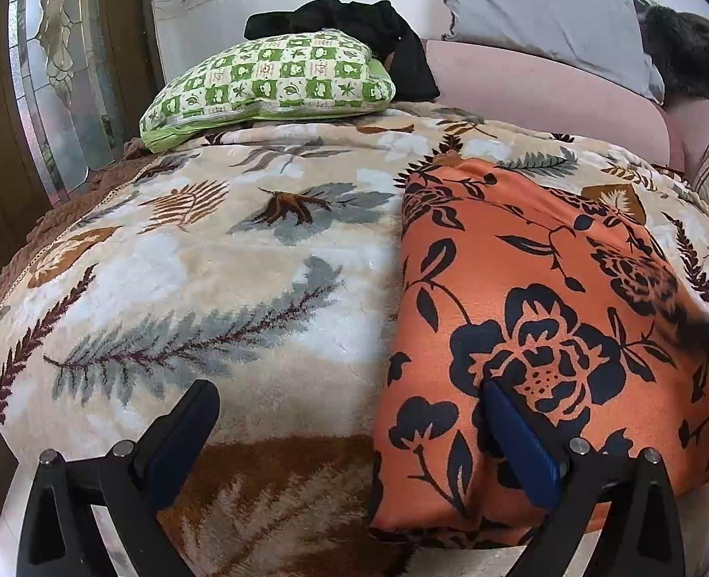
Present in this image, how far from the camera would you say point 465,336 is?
105 millimetres

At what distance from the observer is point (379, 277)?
20.8 centimetres

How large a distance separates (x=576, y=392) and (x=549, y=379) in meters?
0.013

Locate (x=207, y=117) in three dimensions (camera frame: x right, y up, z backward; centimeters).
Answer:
(-26.8, 31.5, -45.6)

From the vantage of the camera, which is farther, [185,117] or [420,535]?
[185,117]

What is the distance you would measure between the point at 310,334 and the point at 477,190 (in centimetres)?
16.7

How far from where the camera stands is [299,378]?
151 mm

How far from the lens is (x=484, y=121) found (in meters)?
0.508

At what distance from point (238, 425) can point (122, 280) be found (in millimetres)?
178

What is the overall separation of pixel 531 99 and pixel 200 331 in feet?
2.229

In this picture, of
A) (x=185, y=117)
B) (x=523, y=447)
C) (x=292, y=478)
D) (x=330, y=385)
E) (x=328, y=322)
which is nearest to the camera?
(x=523, y=447)

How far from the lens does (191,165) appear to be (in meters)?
0.428

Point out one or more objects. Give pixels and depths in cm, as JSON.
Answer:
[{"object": "green checked pillow", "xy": [268, 77], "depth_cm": 42.9}, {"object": "orange flowered garment", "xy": [540, 329], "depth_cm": 10.3}, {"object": "leaf-patterned blanket", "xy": [228, 269], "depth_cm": 21.5}]

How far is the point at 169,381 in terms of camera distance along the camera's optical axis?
145mm

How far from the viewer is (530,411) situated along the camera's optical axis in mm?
76

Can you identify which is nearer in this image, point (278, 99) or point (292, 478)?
point (292, 478)

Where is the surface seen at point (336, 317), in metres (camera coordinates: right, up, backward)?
(-0.010, -0.017, -0.182)

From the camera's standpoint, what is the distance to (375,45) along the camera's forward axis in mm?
528
